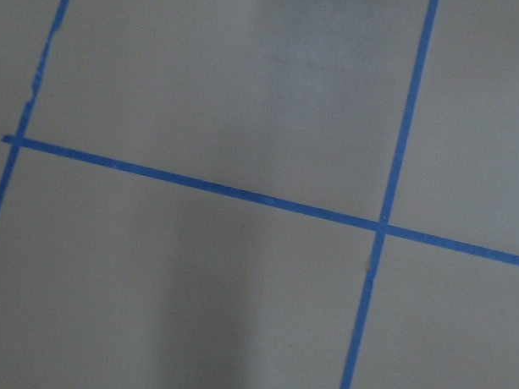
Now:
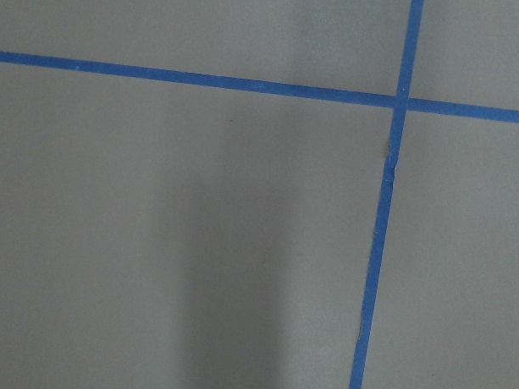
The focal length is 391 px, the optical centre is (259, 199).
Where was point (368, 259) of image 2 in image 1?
[347, 355]
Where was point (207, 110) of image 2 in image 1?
[223, 215]
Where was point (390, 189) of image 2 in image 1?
[369, 297]
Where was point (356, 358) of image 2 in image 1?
out of view
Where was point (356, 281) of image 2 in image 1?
[335, 374]
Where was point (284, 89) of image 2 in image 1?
[289, 206]
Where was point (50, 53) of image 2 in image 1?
[91, 151]
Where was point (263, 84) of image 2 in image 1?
[272, 200]
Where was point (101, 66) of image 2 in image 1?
[135, 167]
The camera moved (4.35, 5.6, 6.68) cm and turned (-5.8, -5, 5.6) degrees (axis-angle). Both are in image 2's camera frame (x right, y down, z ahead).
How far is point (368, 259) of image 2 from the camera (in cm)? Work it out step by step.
In image 1: (347, 355)
Lens distortion: small
Without the rotation = (347, 355) rotated by (5.8, 5, -5.6) degrees = (393, 303)
Parallax in y = 303 - 259 = 44 px
Pixels from centre = 303 - 199 = 104 px
Depth = (focal length · move down - pixels from centre · move ahead) / parallax = (391 · 5.6 - 104 · 6.68) / 44 = (2189.6 - 694.72) / 44 = 1494.88 / 44 = 34.0 cm
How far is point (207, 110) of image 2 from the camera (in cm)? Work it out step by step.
In image 1: (223, 215)
Lens distortion: small
Without the rotation = (223, 215) rotated by (5.8, 5, -5.6) degrees = (257, 177)
Parallax in y = 177 - 110 = 67 px
Pixels from centre = 177 - 199 = -22 px
Depth = (focal length · move down - pixels from centre · move ahead) / parallax = (391 · 5.6 - (-22) · 6.68) / 67 = (2189.6 - (-146.96)) / 67 = 2336.56 / 67 = 34.9 cm
